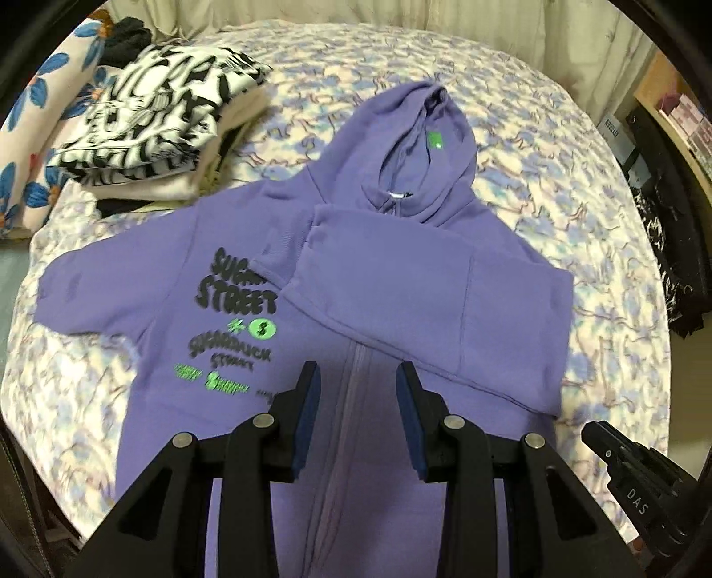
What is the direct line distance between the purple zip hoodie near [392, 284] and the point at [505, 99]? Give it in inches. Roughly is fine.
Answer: roughly 22 inches
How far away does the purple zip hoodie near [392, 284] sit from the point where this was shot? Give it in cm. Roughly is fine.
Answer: About 28 centimetres.
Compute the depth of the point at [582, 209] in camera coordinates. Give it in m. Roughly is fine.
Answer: Looks like 0.33 metres.
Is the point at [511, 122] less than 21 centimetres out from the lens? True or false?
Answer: False.
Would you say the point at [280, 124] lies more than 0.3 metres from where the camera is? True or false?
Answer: True.
